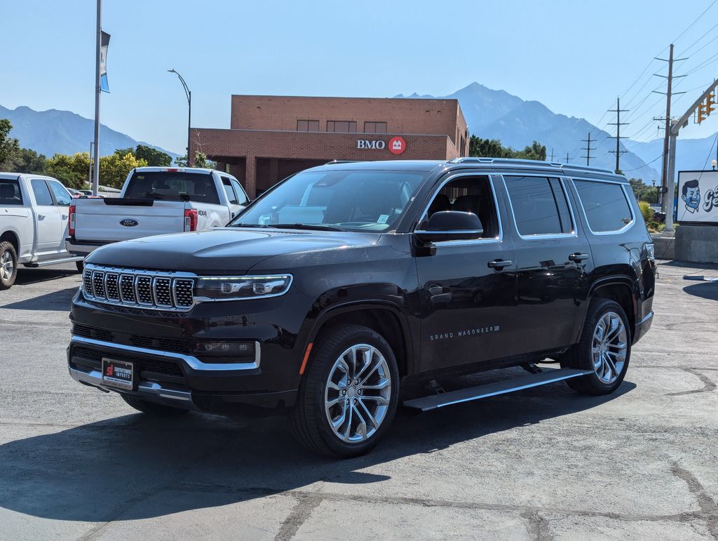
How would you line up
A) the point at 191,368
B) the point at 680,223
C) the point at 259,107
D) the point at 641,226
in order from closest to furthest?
the point at 191,368 → the point at 641,226 → the point at 680,223 → the point at 259,107

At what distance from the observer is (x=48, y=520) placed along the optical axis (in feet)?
13.7

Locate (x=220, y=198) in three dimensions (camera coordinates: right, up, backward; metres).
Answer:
(-2.44, 1.26, -14.52)

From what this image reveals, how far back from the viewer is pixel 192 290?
4758mm

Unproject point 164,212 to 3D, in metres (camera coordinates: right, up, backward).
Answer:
(-2.98, 0.88, -12.66)

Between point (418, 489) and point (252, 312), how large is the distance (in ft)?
4.57

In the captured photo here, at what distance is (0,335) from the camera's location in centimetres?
980

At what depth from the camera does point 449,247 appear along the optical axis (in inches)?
233

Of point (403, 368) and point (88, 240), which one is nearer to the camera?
point (403, 368)

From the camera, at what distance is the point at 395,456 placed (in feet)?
17.9

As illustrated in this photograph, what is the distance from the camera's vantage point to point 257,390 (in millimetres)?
4754

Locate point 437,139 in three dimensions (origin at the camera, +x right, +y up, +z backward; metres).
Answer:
(5.30, 8.88, -55.91)

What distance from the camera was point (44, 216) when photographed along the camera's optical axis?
606 inches

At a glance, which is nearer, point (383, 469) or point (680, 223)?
point (383, 469)

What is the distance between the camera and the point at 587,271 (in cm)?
716

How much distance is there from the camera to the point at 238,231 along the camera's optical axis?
5.84 m

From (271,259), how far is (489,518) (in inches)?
74.4

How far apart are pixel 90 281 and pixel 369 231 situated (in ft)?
6.15

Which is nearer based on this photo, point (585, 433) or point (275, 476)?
point (275, 476)

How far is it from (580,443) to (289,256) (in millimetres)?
2535

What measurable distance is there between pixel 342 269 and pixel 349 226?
29.5 inches

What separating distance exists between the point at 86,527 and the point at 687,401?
17.4 feet

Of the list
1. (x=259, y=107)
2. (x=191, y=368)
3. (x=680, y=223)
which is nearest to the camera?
(x=191, y=368)
